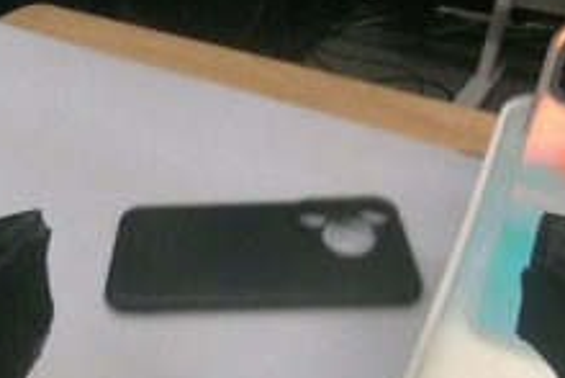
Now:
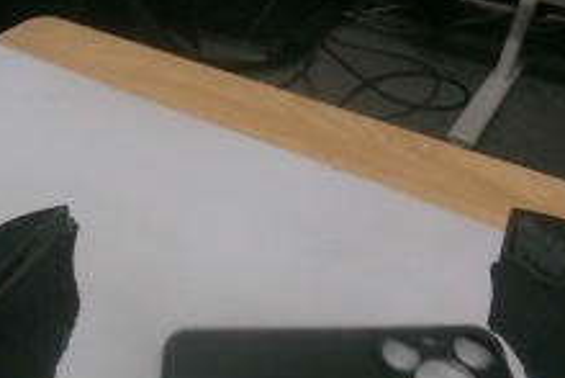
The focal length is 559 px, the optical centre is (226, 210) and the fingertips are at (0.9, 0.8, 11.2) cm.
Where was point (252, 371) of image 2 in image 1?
[191, 233]
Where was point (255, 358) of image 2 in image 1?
[194, 225]
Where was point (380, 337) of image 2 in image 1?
[298, 208]
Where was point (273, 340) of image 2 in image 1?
[210, 213]
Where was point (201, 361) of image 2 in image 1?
[150, 228]
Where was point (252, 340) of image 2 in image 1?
[193, 213]
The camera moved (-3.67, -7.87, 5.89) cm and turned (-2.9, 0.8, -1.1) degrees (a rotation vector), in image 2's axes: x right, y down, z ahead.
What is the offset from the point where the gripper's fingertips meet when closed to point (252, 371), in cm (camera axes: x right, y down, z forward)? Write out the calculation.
Match in image 1: (191, 233)
Lens distortion: small
Corrected for the turn = (191, 233) rotated by (2.9, -0.8, 1.1) degrees = (183, 204)
Shift in y = 204 - 371 = -167 px
Pixels from centre = 204 - 210 = -6 px
Depth = (focal length × move down - pixels from centre × move ahead) / shift = (559 × (-7.87) - (-6) × 5.89) / (-167) = (-4399.33 - (-35.34)) / (-167) = -4363.99 / (-167) = 26.1 cm
Right of the camera = (x - centre x) × depth / focal length = (252 - 226) × 26.1 / 559 = 1.2 cm
Down from the camera = (y - centre y) × depth / focal length = (371 - 210) × 26.1 / 559 = 7.5 cm
From the fingertips = (right, down, depth) - fingertips = (1.2, 7.5, 26.1) - (0.9, 0.8, 11.2) = (0.3, 6.7, 14.9) cm
Between the fingers? no
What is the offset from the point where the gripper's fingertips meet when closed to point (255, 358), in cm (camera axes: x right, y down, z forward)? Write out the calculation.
Match in image 1: (194, 225)
Lens distortion: small
Corrected for the turn = (194, 225) rotated by (2.9, -0.8, 1.1) degrees = (186, 196)
Shift in y = 196 - 358 = -162 px
Pixels from centre = 196 - 210 = -14 px
Depth = (focal length × move down - pixels from centre × move ahead) / shift = (559 × (-7.87) - (-14) × 5.89) / (-162) = (-4399.33 - (-82.46)) / (-162) = -4316.87 / (-162) = 26.6 cm
Right of the camera = (x - centre x) × depth / focal length = (255 - 226) × 26.6 / 559 = 1.4 cm
Down from the camera = (y - centre y) × depth / focal length = (358 - 210) × 26.6 / 559 = 7.0 cm
From the fingertips = (right, down, depth) - fingertips = (1.4, 7.0, 26.6) - (0.9, 0.8, 11.2) = (0.5, 6.2, 15.4) cm
Between the fingers? no
